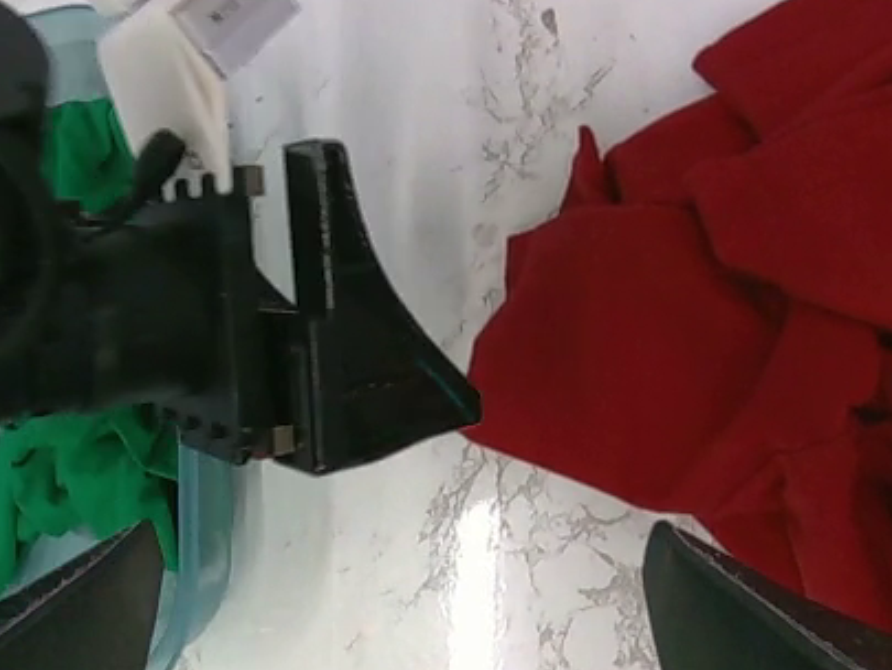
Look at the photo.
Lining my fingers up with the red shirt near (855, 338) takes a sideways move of 16 centimetres right.
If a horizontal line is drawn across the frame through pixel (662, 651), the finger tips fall above it.
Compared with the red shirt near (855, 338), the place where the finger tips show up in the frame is lower.
